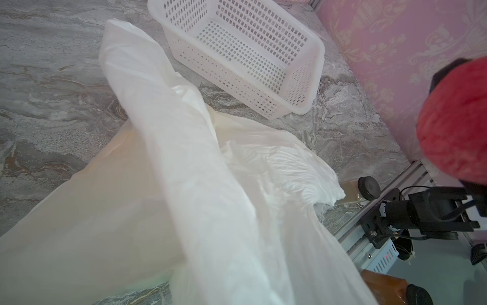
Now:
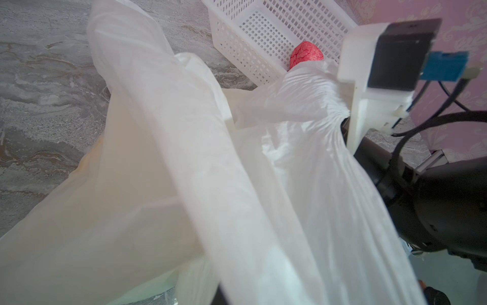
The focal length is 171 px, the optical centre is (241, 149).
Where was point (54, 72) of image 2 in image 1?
[65, 91]
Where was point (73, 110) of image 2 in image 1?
[81, 125]
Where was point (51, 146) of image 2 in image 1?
[58, 158]
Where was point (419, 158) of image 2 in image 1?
[400, 167]
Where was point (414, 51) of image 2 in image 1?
moved
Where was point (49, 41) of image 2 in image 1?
[61, 64]
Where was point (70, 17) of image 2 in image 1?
[81, 44]
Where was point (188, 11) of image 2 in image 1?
hidden
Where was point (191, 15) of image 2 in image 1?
hidden
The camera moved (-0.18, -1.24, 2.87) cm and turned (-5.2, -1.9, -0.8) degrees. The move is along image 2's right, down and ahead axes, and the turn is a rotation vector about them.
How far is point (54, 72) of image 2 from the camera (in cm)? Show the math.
Same point in image 1: (65, 91)
Lens distortion: small
Corrected for the turn = (65, 91) rotated by (5.2, 1.9, 0.8) degrees = (71, 73)
Disparity in x = 71 - 54 = 17 px
Pixels from centre = 71 - 241 = -170 px
Depth = (focal length * move right - pixels from centre * move ahead) / disparity = (171 * (-0.18) - (-170) * 2.87) / 17 = (-30.78 - (-487.9)) / 17 = 457.12 / 17 = 26.9 cm
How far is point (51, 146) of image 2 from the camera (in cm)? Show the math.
Same point in image 1: (58, 158)
Lens distortion: small
Corrected for the turn = (58, 158) rotated by (5.2, 1.9, 0.8) degrees = (70, 140)
Disparity in x = 70 - 51 = 19 px
Pixels from centre = 70 - 241 = -171 px
Depth = (focal length * move right - pixels from centre * move ahead) / disparity = (171 * (-0.18) - (-171) * 2.87) / 19 = (-30.78 - (-490.77)) / 19 = 459.99 / 19 = 24.2 cm
